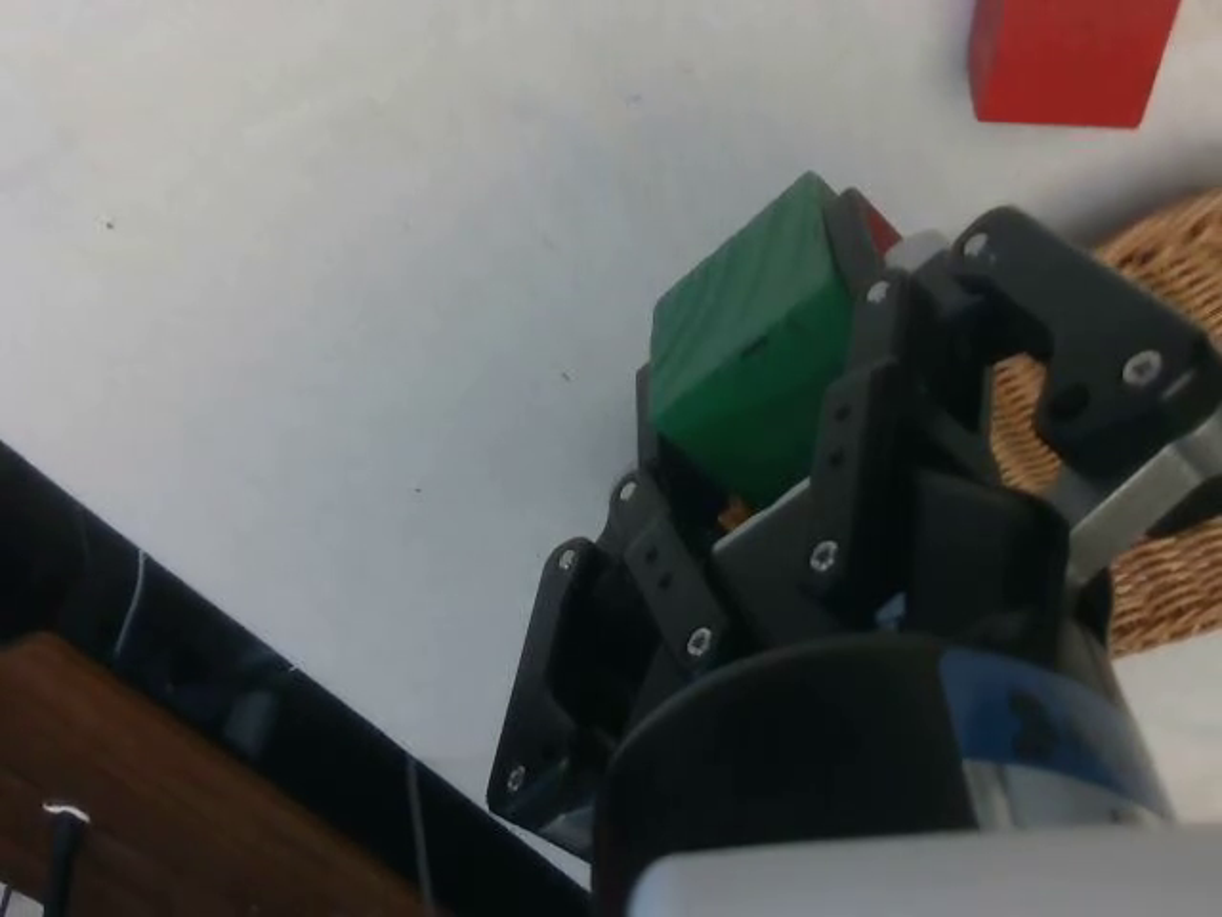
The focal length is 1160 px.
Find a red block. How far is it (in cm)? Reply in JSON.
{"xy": [1068, 58], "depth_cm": 34.6}
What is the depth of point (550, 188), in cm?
45.5
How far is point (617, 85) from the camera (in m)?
0.42
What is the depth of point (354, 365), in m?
0.54
